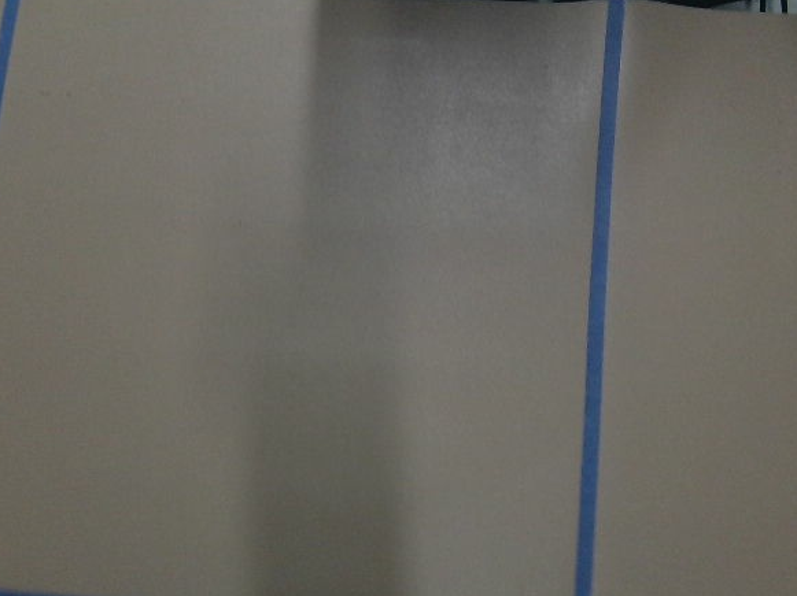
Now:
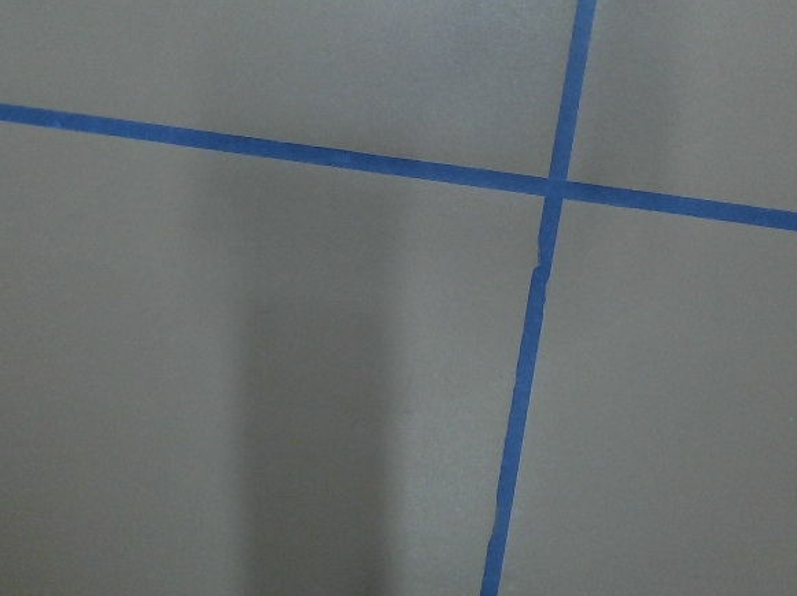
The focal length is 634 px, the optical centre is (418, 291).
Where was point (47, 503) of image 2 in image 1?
out of view
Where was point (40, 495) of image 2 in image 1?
out of view
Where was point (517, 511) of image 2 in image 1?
out of view
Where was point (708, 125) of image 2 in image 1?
[719, 584]
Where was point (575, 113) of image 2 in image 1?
[595, 579]
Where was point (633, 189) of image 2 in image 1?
out of view
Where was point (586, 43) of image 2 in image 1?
[597, 513]
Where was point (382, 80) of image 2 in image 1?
[410, 557]
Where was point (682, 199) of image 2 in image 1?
out of view
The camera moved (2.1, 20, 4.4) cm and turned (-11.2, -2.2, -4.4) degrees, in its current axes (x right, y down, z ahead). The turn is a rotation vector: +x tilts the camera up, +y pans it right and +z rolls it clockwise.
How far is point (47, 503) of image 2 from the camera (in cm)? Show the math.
In image 1: out of view, so can't triangulate
Depth by eye ≈ 38.9 cm
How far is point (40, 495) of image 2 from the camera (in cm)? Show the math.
In image 1: out of view, so can't triangulate
Depth by eye ≈ 38.9 cm
